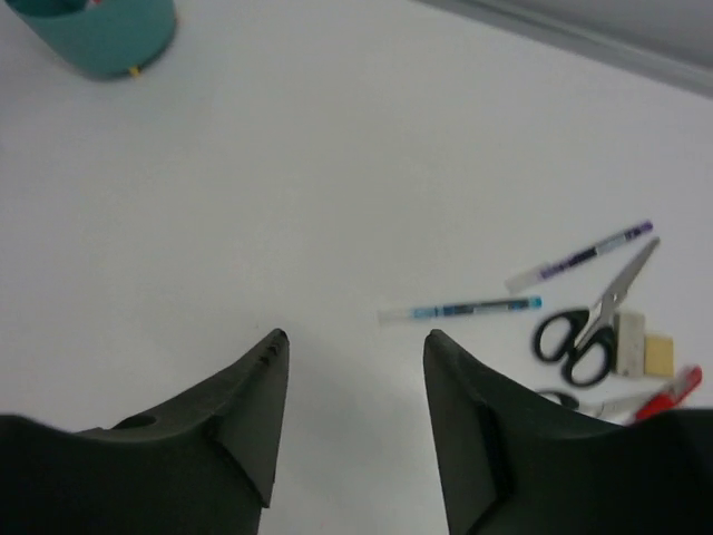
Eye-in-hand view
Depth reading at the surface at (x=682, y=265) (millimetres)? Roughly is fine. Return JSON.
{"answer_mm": 379}
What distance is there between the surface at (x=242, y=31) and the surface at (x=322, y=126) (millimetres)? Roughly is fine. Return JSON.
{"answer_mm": 170}
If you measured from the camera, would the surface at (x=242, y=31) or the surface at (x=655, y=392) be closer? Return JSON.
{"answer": "surface at (x=655, y=392)"}
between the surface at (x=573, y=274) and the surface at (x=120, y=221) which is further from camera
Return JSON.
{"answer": "surface at (x=120, y=221)"}
